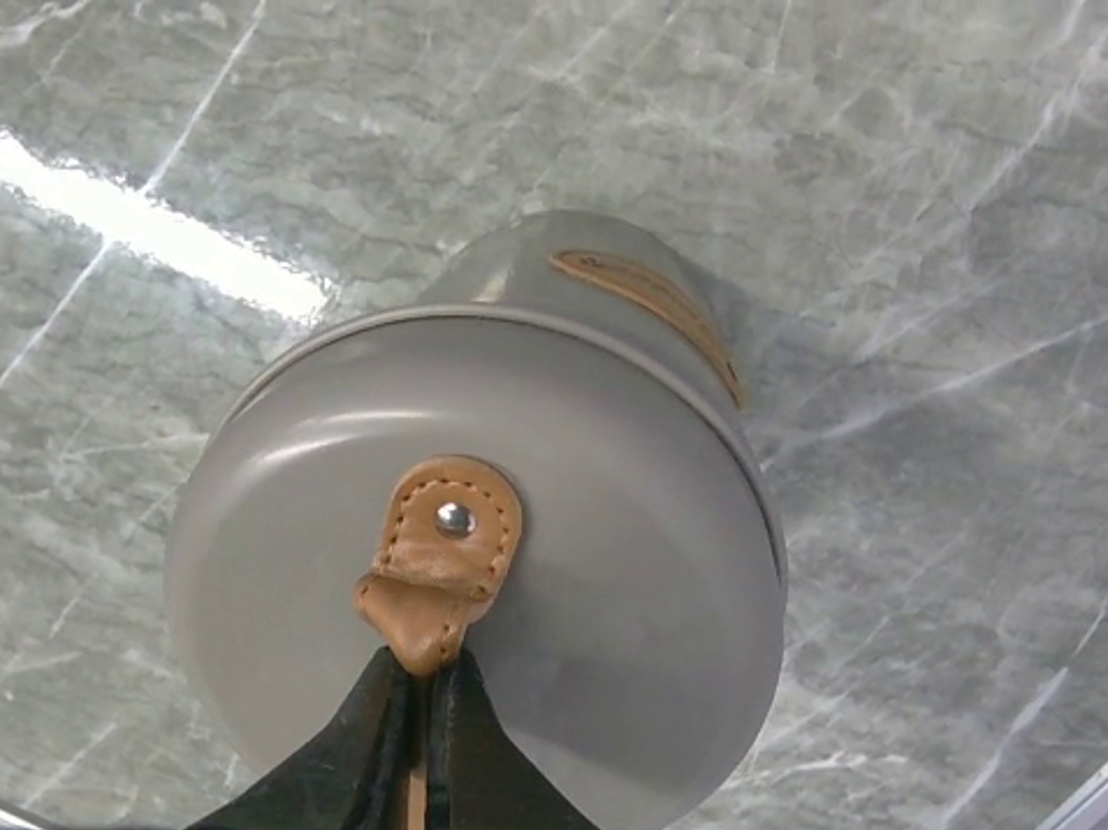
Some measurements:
Operator: From end to end, how long is the brown strap at pixel [432, 580]? Report lengths in inches. Number only.
Robot: 1.1
